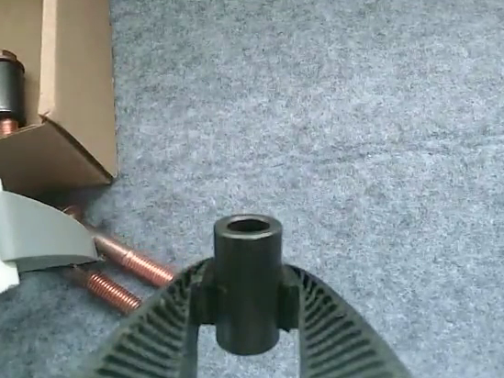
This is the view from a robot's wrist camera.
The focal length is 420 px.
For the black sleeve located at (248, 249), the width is 1.7 centimeters.
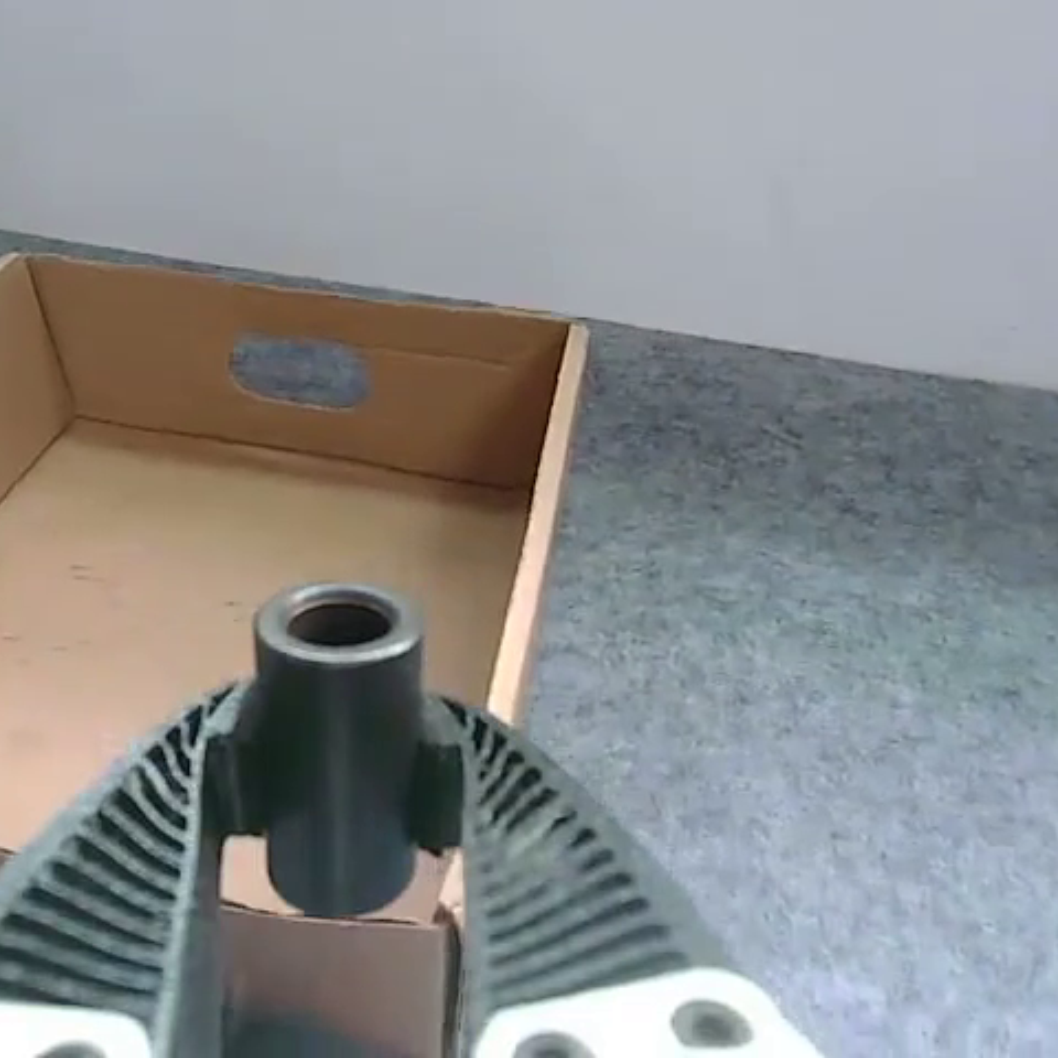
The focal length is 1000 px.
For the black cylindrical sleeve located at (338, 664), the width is 1.8 centimeters.
